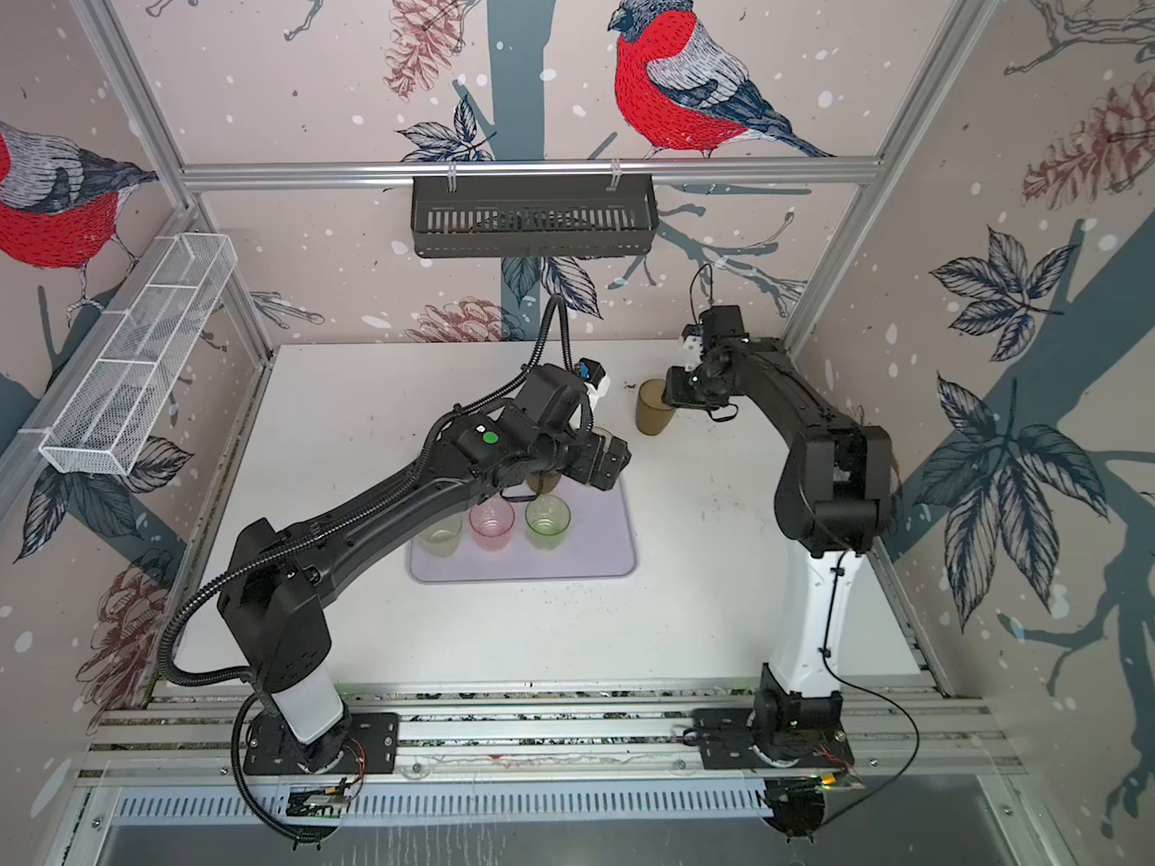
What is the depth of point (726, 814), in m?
0.70
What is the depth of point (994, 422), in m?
0.73
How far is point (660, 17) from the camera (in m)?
0.80
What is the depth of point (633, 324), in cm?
121.9
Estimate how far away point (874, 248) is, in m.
1.02
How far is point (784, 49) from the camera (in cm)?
83.9
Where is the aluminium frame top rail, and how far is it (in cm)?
(197, 174), 93.5 cm
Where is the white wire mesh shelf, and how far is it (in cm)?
(109, 413), 72.4 cm
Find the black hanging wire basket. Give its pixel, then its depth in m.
(613, 215), 0.952 m
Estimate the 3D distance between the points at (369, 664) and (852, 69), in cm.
116.0
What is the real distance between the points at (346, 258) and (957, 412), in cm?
105.3
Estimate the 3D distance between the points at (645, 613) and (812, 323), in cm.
73.8
